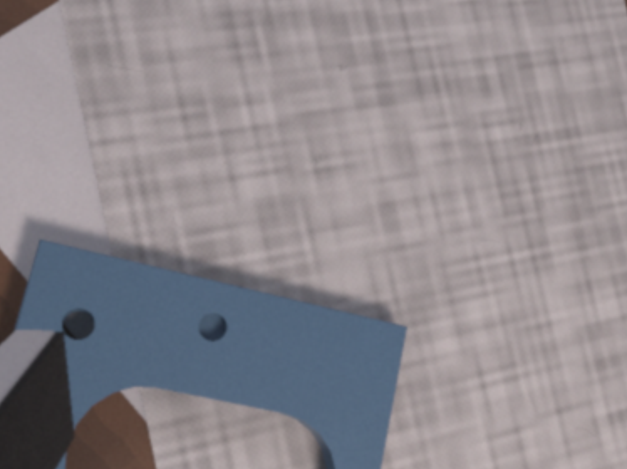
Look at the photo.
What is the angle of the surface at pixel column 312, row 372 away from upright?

approx. 90°

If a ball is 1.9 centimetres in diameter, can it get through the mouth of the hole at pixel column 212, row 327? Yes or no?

no

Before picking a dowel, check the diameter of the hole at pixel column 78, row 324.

approx. 0.9 centimetres

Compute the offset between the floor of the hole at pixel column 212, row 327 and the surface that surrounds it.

approx. 0.5 centimetres

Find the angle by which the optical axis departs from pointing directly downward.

approx. 17°

